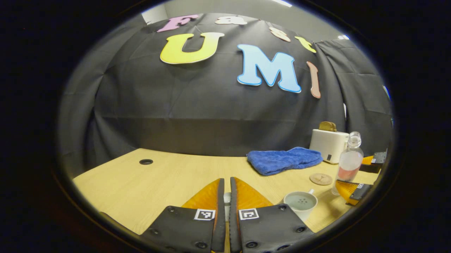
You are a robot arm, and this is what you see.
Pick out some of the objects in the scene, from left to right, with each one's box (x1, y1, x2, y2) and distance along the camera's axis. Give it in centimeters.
1. blue letter: [237, 44, 301, 93]; 48.1 cm
2. blue towel: [247, 147, 323, 175]; 36.5 cm

